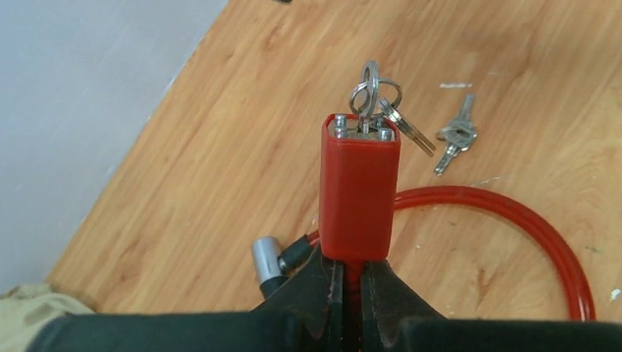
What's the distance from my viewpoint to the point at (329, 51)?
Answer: 17.4 inches.
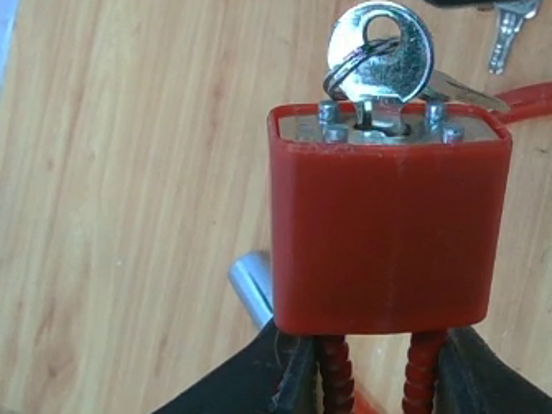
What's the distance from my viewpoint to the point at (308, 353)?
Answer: 4.3 inches.
